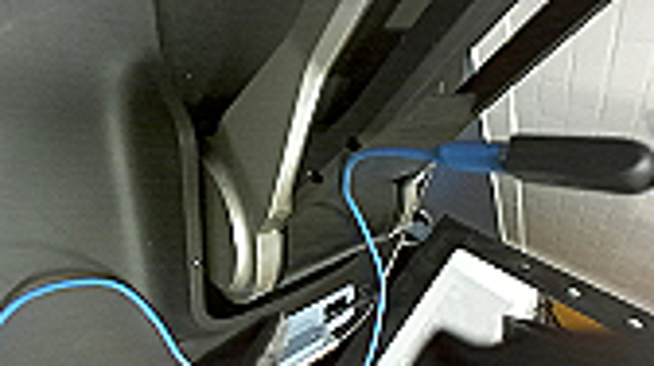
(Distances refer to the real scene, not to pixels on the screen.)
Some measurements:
The direct distance between the point at <79, 79> and the point at <624, 243> works out to 175 centimeters.
Looking at the point at <282, 68> and the point at <624, 243>, the camera sits closer to the point at <282, 68>.
The depth of the point at <282, 103> is 19 centimeters.
The point at <410, 110> has a depth from the camera of 16 centimeters.
The point at <410, 110> and the point at <282, 103> sit about 7 centimeters from each other.
